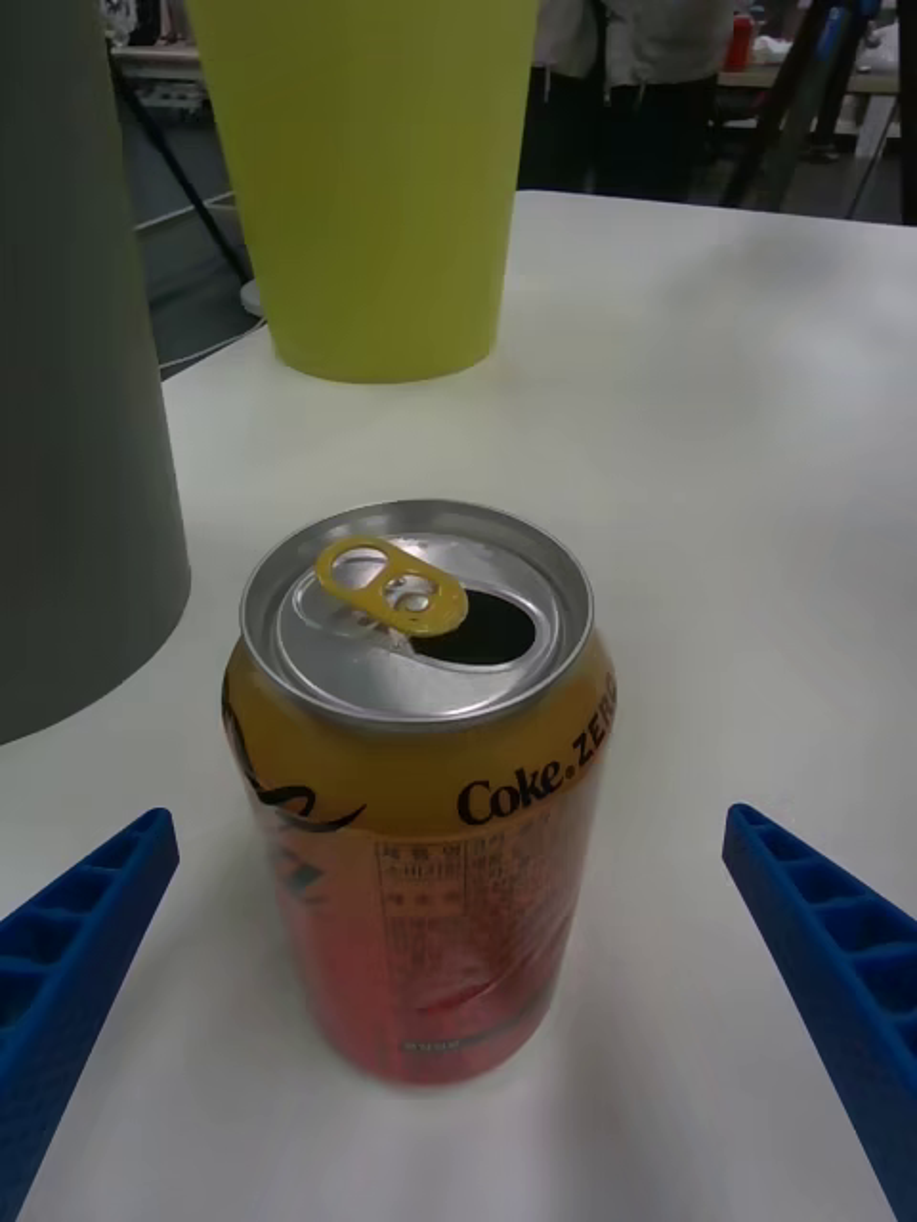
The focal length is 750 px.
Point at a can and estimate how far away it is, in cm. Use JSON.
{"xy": [421, 745], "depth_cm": 10.2}
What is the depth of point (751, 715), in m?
0.26
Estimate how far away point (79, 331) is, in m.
0.21
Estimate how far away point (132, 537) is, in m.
0.26
